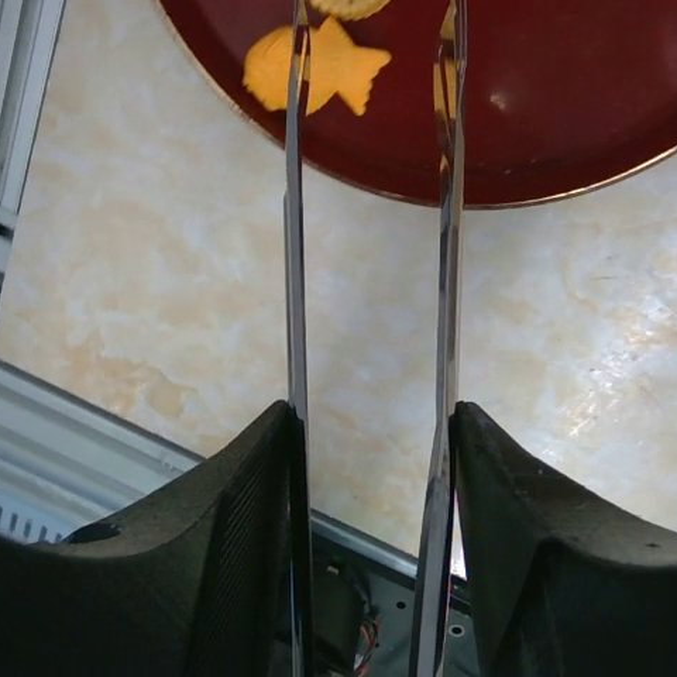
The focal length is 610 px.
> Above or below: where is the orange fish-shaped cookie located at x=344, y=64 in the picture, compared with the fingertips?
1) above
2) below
1
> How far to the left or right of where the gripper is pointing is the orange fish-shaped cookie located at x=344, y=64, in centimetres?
Left 1.3cm
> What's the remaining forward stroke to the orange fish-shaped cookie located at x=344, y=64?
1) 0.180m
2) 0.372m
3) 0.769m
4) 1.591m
1
